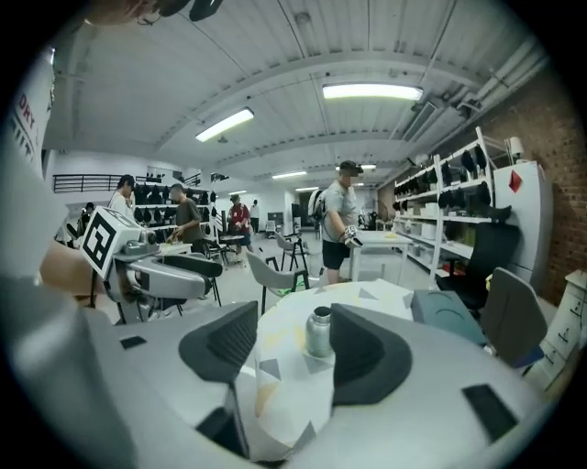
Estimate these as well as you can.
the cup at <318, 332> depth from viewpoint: 24.1 cm.
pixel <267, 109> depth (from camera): 182.3 cm.
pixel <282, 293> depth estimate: 105.2 cm.
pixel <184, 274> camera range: 12.1 cm.
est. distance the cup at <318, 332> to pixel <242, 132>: 342.7 cm.
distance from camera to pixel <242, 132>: 240.8 cm.
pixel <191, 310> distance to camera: 131.3 cm.
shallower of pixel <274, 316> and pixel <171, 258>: Pixel <171, 258>.
